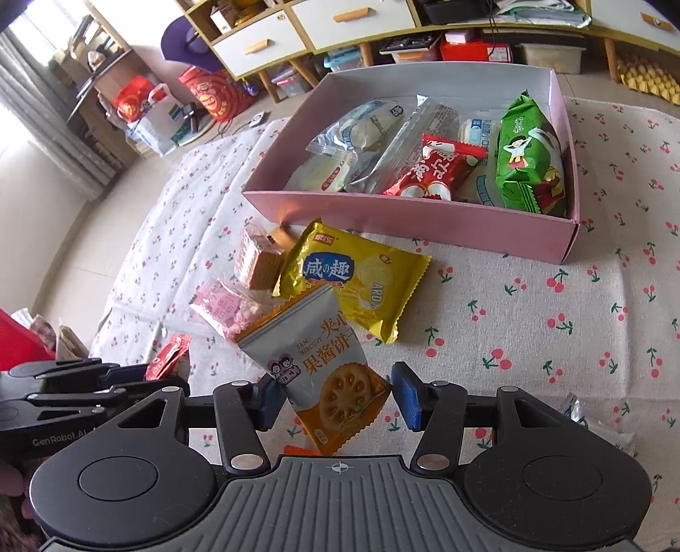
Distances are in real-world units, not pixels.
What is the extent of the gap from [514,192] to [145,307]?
0.38 meters

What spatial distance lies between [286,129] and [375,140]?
91mm

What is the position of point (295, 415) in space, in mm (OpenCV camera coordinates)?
(-30, 80, 194)

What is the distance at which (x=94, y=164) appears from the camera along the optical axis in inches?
66.72

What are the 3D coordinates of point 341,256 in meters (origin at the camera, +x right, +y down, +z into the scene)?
(0.000, -0.023, 0.203)

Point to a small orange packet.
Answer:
[300,449]

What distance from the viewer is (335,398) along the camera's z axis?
4.73 inches

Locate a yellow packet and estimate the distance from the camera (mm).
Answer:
(357, 281), 197 mm

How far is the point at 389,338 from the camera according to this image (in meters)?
0.19

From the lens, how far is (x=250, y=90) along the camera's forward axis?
43.90 inches

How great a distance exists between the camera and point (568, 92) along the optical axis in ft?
1.98

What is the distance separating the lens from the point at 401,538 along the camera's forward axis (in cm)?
3.8

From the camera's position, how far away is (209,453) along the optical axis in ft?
0.67

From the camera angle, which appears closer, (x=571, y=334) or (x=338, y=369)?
(x=338, y=369)

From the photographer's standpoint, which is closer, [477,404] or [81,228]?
[477,404]

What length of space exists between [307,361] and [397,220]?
0.414ft

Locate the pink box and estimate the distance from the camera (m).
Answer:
(425, 222), 0.195 m

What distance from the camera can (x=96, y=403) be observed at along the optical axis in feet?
0.41

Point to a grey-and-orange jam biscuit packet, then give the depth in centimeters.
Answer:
(323, 369), 11.9 centimeters

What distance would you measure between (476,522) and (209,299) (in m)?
0.24

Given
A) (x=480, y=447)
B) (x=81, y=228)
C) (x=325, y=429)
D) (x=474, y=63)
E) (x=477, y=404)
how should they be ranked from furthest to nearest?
(x=81, y=228) > (x=474, y=63) > (x=480, y=447) > (x=325, y=429) > (x=477, y=404)
